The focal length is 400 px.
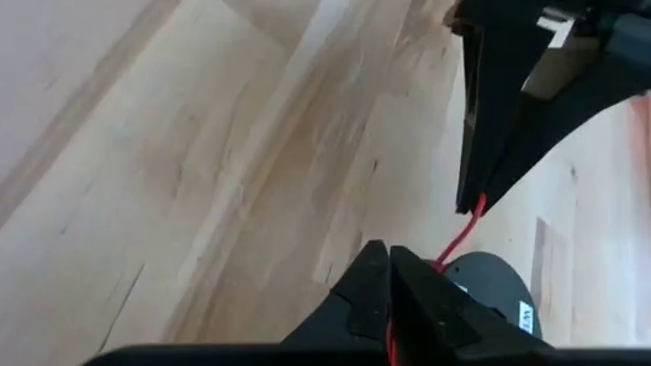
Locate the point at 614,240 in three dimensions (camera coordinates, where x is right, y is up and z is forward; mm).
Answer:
(223, -45, 291)

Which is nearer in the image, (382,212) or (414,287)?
(414,287)

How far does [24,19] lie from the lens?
121 mm

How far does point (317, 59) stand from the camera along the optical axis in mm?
177

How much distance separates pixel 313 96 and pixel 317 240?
0.061 m

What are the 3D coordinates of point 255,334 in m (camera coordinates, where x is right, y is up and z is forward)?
(-0.023, -0.050, 0.133)

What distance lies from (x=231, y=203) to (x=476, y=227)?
0.132 m

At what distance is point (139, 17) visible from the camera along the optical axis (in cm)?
13.9

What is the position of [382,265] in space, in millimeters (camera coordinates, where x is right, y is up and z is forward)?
(13, -18, 87)

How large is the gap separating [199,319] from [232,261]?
0.021 m

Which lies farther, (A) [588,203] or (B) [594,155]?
(B) [594,155]

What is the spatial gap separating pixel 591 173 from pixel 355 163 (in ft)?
0.750

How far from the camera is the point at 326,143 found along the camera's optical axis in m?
0.168

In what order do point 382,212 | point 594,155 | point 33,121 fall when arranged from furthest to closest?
1. point 594,155
2. point 382,212
3. point 33,121

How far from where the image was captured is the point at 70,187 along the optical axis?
0.382 feet

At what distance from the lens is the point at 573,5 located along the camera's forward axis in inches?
4.60

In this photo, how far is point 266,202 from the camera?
0.482ft

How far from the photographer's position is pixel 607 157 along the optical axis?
12.53 inches

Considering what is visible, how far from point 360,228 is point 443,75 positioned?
0.366 feet

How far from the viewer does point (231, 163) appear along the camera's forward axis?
0.471ft

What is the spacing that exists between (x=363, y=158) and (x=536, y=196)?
0.138 m

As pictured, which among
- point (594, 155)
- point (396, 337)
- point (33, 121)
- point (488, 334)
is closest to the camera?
point (488, 334)

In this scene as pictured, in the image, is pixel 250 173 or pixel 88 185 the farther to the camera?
pixel 250 173
